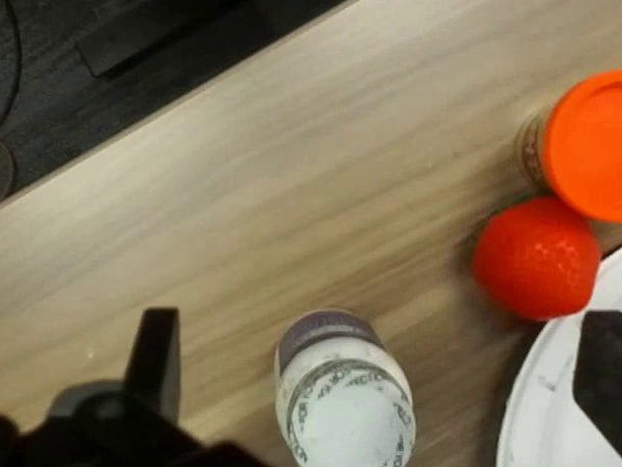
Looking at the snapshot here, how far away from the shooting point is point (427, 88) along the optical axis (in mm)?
308

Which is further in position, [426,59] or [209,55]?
[209,55]

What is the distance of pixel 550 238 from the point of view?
27.3cm

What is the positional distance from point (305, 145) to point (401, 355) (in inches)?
3.80

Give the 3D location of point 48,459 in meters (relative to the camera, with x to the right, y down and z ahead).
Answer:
(-0.039, 0.034, 0.108)

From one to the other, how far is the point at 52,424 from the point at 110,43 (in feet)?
4.152

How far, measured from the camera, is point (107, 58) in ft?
4.224

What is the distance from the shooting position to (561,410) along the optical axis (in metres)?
0.310

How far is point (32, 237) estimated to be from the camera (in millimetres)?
304

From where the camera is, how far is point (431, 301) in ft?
1.036

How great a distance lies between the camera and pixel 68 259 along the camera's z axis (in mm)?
306

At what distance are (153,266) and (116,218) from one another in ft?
0.083

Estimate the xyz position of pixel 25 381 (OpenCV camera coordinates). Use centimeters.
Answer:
(-12.2, 6.3, 31.0)

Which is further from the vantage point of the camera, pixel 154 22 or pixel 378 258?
pixel 154 22

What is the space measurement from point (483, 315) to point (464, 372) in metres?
0.025

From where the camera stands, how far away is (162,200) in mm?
306

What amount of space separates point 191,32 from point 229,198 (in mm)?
1122

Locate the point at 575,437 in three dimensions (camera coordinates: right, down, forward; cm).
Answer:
(10.7, 8.3, 31.7)

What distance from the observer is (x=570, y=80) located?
310mm

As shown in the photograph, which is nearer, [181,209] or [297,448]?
[297,448]

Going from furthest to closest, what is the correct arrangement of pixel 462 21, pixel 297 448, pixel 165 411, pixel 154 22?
pixel 154 22
pixel 462 21
pixel 297 448
pixel 165 411

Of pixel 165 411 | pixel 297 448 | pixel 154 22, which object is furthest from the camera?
pixel 154 22
